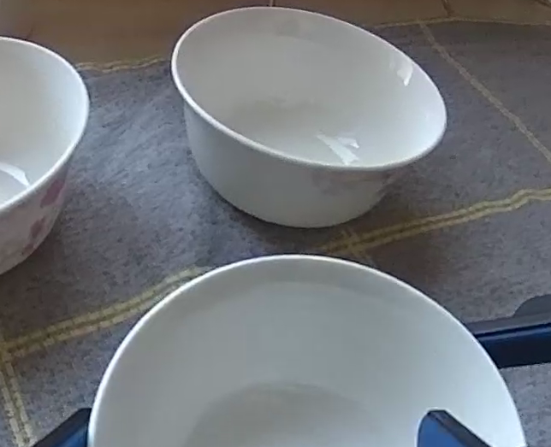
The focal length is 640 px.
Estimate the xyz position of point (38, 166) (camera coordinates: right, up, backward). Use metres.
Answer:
(-0.095, 0.024, -0.244)

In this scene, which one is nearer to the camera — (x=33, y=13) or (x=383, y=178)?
(x=383, y=178)

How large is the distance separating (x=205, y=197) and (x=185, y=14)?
0.552 ft

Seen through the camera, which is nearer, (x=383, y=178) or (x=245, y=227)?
(x=383, y=178)

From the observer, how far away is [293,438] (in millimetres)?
170

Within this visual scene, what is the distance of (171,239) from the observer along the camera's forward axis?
24.3cm

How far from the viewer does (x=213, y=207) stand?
0.854ft

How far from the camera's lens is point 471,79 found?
384mm

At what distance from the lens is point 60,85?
0.756 feet

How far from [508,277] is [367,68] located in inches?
4.49

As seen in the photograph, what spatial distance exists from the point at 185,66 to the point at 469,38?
26.1cm

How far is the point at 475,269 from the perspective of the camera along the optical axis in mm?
268

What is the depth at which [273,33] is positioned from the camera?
282 millimetres

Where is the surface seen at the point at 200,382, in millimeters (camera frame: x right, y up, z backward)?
(-20, -42, -163)

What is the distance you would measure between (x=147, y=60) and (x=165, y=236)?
13.2 centimetres

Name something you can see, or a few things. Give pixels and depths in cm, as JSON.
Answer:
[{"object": "shallow white bowl", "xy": [298, 420], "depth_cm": 17.3}]

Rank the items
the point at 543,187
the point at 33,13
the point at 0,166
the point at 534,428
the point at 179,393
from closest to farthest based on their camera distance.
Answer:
1. the point at 179,393
2. the point at 534,428
3. the point at 0,166
4. the point at 543,187
5. the point at 33,13

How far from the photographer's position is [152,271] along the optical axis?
9.12 inches
